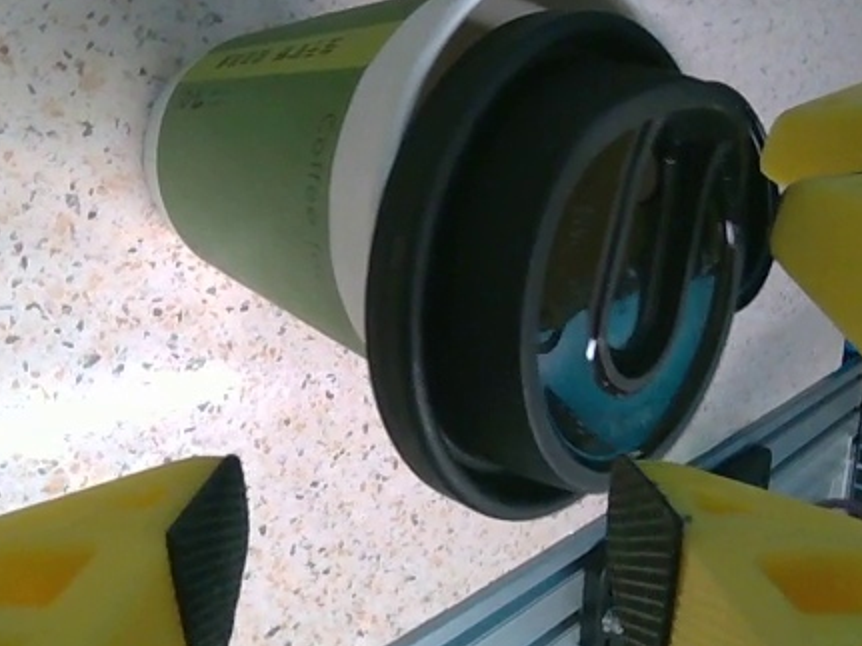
Input: In the gripper frame, how far must I translate up or down so I'm aligned with the green coffee cup at (277, 193) in millimetres?
Output: Up 12 mm.
Input: Left of the end effector or right of it, where's the green coffee cup at (277, 193)?
Output: Left.
Input: Tell me whether the jaws would still fall short of the green coffee cup at (277, 193) once pushed 24 mm along their axis.
Output: Yep.
